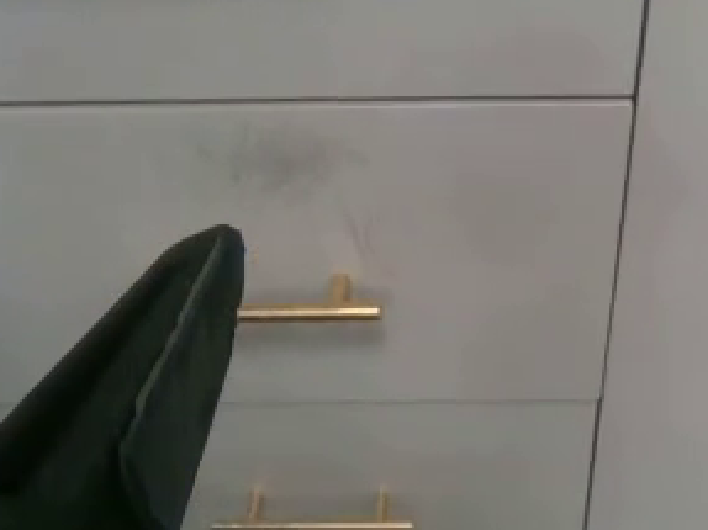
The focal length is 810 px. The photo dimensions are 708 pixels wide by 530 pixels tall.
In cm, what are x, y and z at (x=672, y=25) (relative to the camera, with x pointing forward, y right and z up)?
(34.0, 14.0, 10.7)

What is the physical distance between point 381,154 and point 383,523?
323 millimetres

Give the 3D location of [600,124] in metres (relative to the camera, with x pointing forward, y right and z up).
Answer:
(0.379, 0.120, 0.069)

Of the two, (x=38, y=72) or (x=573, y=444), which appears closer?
(x=38, y=72)

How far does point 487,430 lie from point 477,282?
14.9cm

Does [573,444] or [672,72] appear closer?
[672,72]

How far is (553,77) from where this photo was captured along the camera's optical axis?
0.366 meters

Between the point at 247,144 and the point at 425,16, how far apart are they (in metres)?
0.111

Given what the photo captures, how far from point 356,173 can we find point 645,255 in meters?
0.167

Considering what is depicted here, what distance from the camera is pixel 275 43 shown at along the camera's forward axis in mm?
369

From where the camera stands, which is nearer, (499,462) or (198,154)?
(198,154)

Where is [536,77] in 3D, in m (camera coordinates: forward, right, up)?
(0.367, 0.085, 0.087)

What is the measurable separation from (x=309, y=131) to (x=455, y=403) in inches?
9.13

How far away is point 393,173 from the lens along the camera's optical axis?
412 mm

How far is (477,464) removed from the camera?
23.39 inches

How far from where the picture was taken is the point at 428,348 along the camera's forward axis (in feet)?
1.664

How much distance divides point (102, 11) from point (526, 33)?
0.599 ft

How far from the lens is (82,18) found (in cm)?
37.2

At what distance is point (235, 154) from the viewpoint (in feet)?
1.356

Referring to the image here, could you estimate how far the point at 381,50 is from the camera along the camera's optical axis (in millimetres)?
366

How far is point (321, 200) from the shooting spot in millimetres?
430
